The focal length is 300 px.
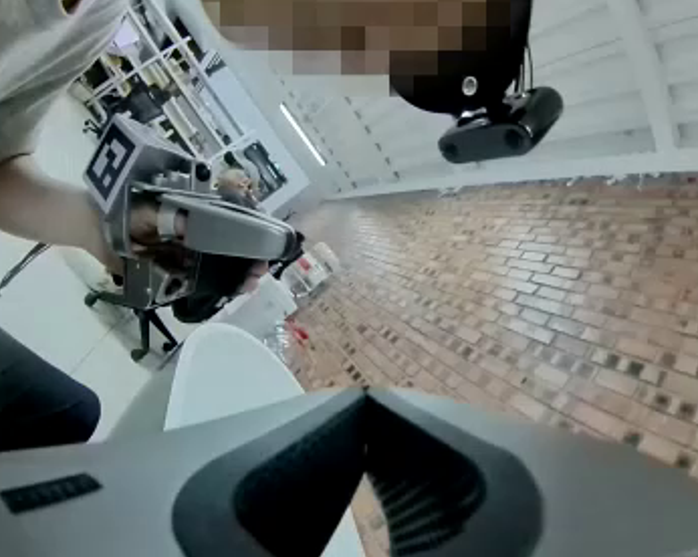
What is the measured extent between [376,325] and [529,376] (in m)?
0.841

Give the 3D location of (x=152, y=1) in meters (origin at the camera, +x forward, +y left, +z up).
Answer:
(3.138, 3.241, 4.292)

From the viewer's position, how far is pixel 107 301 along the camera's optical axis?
4.586 feet

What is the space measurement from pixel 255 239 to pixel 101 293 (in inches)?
67.09

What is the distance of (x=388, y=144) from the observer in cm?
340.0

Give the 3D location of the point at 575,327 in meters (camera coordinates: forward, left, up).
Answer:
(0.837, -0.722, -0.178)

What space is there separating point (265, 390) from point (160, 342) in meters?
1.131

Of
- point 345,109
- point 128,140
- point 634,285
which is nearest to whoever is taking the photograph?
point 128,140

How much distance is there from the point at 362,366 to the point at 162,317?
1.220 metres

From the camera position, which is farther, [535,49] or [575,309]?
[535,49]

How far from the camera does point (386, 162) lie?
3.717 meters

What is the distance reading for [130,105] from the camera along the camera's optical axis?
292.0 cm

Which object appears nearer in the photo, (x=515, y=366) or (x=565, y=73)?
(x=515, y=366)

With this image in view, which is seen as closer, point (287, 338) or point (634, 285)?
point (634, 285)

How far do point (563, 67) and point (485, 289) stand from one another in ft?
4.839

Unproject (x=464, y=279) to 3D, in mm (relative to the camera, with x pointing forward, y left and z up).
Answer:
(1402, -557, -13)

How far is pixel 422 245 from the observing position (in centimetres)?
192.7

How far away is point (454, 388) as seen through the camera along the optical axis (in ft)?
3.252

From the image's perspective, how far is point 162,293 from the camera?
0.232 meters

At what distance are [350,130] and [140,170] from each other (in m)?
4.034

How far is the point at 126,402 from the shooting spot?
1.111 m

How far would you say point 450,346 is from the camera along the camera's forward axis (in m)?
1.149

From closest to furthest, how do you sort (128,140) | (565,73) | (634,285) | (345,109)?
(128,140) → (634,285) → (565,73) → (345,109)
